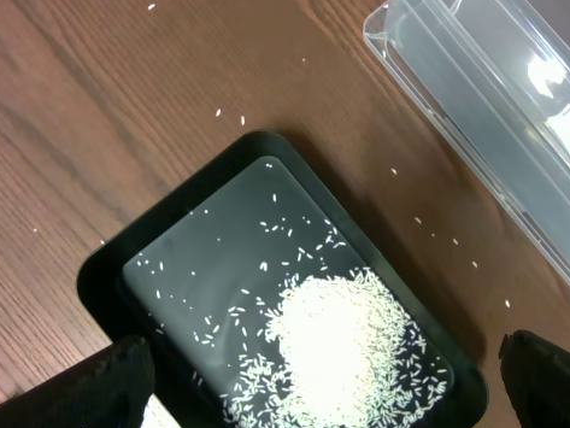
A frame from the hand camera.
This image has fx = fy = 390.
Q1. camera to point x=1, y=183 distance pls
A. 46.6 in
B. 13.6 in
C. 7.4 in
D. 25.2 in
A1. B.

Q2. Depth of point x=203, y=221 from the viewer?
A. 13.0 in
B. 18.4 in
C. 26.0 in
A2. A.

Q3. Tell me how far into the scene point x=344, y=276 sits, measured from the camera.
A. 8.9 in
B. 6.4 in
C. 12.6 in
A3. C.

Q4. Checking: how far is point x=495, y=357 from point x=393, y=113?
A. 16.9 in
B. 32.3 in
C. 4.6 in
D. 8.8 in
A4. D.

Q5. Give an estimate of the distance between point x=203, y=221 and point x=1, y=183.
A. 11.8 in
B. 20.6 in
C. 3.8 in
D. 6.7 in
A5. D.

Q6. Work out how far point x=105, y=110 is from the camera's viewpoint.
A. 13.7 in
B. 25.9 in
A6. A.

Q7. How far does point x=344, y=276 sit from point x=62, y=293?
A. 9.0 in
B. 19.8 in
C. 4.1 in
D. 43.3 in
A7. A.

